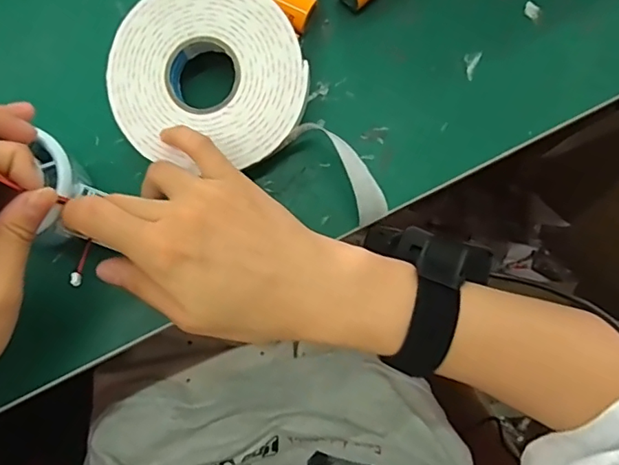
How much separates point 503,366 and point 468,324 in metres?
0.03

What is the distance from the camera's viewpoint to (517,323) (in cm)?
29.7

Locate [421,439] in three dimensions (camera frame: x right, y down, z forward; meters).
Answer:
(0.091, 0.168, 0.450)

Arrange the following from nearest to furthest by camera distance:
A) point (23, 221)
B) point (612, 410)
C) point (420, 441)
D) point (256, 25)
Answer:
point (23, 221) → point (612, 410) → point (256, 25) → point (420, 441)

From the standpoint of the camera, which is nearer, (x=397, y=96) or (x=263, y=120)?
(x=263, y=120)

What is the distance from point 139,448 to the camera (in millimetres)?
411

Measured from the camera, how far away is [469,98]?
325 millimetres

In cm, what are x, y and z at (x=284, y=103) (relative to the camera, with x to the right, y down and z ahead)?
(-1.4, -7.1, 28.5)

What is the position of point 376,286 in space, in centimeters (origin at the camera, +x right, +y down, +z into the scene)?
(3.0, 2.4, 24.7)

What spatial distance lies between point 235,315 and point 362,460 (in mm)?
233

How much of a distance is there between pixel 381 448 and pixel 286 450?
75 mm

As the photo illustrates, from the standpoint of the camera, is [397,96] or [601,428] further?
[397,96]

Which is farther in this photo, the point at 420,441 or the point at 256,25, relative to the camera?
the point at 420,441

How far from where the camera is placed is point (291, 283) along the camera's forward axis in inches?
9.52

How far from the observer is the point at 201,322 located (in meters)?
0.24

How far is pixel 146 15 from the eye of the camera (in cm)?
28.5

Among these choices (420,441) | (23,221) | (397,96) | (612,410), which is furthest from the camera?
(420,441)

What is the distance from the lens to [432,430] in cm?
46.8

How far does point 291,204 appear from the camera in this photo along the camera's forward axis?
311 millimetres

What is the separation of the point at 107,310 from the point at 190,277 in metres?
0.10

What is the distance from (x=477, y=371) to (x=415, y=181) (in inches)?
4.31

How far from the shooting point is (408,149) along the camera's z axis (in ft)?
1.04

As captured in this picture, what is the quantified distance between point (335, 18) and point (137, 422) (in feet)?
1.08
